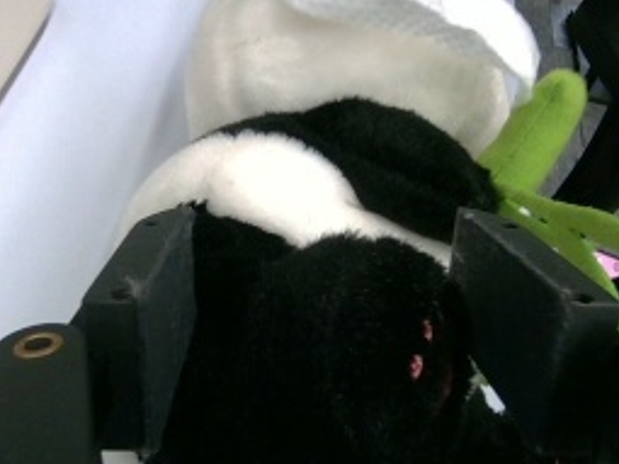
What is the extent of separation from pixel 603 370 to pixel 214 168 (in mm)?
97

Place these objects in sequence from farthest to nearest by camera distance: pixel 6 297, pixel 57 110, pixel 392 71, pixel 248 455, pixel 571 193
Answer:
pixel 571 193, pixel 57 110, pixel 6 297, pixel 392 71, pixel 248 455

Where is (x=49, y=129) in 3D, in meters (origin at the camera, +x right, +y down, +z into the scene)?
(-0.134, -0.053, 0.262)

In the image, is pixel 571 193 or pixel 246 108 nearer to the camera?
pixel 246 108

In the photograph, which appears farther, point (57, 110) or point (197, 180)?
point (57, 110)

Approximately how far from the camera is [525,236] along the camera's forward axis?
0.299ft

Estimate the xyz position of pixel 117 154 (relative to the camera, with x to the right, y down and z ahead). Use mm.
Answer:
(-99, -40, 264)

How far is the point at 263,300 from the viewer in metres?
0.100

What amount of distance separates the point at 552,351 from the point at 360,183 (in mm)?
79

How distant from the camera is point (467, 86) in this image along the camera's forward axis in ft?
0.548

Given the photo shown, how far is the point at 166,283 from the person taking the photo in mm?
83

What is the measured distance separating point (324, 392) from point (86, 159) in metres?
0.203

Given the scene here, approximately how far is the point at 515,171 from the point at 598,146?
36.5 cm

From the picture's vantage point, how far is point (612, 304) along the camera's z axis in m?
0.072

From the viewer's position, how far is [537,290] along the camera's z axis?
0.257 feet

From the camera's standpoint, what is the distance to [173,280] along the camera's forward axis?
87mm

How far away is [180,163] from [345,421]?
76mm

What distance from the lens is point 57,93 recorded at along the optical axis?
0.890ft

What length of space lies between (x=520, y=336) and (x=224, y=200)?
75 millimetres

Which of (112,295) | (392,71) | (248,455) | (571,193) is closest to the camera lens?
(112,295)

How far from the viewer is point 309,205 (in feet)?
0.444

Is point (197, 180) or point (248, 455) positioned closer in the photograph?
point (248, 455)

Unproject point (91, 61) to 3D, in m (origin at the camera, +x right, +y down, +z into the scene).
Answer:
(-0.122, -0.095, 0.283)
